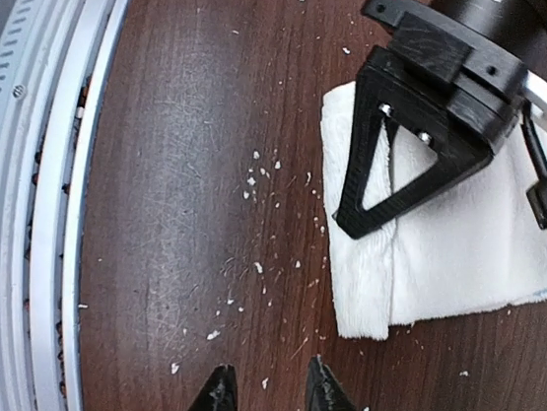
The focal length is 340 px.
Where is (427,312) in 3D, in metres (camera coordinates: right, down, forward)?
(0.084, 0.058, 0.162)

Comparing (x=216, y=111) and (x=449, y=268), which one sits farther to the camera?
(x=216, y=111)

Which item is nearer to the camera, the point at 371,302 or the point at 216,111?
the point at 371,302

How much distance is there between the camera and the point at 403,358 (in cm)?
17.2

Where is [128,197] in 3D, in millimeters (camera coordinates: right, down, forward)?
(-85, -5, 184)

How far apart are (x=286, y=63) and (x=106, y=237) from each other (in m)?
0.15

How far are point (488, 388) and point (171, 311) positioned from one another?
0.690 feet

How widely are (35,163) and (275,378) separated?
0.21 m

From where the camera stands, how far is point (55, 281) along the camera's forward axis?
179 millimetres

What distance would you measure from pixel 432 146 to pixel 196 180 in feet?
0.41

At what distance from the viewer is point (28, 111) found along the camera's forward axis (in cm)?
18.9

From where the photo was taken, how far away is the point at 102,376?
0.567 feet

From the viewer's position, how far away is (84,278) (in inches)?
7.07

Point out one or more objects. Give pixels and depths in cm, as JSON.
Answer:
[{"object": "metal rail", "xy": [36, 215], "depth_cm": 18.3}, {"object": "towel", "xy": [459, 248], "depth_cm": 16.3}]

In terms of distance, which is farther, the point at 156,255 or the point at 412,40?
the point at 156,255

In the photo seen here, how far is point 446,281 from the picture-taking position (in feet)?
0.53

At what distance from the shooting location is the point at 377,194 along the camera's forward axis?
15.5 cm

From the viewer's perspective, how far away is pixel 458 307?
6.41 inches
